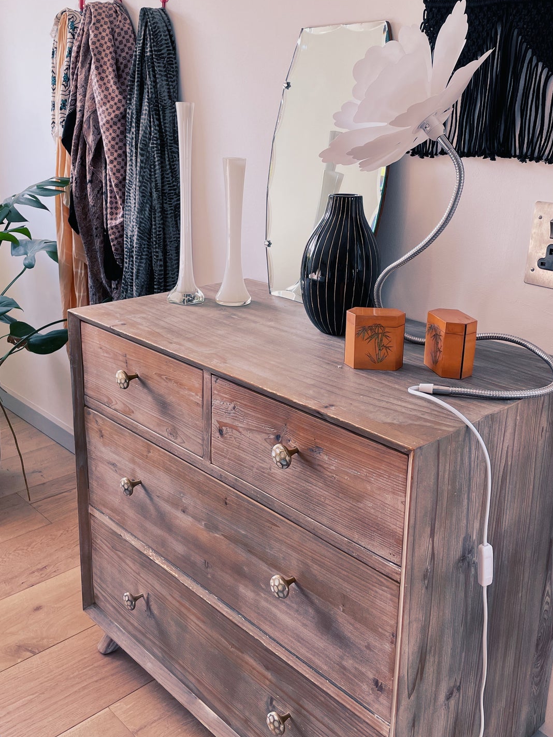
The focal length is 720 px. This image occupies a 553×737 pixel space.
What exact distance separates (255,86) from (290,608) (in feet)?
3.64

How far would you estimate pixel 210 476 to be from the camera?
122cm

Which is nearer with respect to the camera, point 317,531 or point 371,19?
point 317,531

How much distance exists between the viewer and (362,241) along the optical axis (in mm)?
1203

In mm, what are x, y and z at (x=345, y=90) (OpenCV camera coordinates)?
(133, -540, 1360)

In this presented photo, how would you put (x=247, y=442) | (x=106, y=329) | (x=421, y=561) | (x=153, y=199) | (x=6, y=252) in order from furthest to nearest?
(x=6, y=252) > (x=153, y=199) > (x=106, y=329) > (x=247, y=442) > (x=421, y=561)

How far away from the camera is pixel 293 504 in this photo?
1.07 metres

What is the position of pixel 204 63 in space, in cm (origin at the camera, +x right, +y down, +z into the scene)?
(-17, -74, 170)

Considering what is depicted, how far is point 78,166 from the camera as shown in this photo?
2022 millimetres

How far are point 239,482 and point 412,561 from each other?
0.34 meters

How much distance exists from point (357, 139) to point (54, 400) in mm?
1969

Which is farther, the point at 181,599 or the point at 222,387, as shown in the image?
the point at 181,599

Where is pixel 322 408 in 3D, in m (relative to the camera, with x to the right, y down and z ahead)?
(0.06, 0.05, 0.96)

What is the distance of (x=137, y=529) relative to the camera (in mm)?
1444

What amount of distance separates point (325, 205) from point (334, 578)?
0.74 m

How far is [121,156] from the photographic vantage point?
190 centimetres

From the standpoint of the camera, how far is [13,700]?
1.56 metres

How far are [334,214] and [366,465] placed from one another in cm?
47

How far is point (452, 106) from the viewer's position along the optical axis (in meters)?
1.22

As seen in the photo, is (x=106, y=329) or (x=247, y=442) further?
(x=106, y=329)

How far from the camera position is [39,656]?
168 cm

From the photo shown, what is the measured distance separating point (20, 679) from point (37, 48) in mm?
1851

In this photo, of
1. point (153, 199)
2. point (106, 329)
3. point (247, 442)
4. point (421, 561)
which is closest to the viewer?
point (421, 561)
